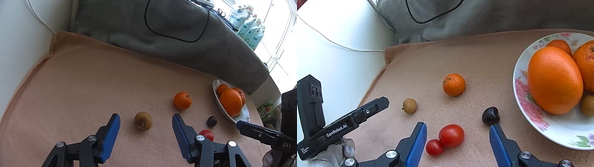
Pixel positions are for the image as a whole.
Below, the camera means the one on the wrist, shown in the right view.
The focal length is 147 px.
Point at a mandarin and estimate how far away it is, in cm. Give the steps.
Pixel: (454, 84)
Opposite edges: (442, 85), (465, 85)
Span in pixels = 465 − 442 = 23 px
True span ≈ 3.7 cm
Depth = focal length × true span ÷ span in pixels = 147 × 3.7 ÷ 23 = 23.6 cm
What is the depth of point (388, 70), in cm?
43.8
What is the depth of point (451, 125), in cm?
18.6
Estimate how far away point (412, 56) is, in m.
0.414
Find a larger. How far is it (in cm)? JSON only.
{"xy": [451, 136], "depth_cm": 17.5}
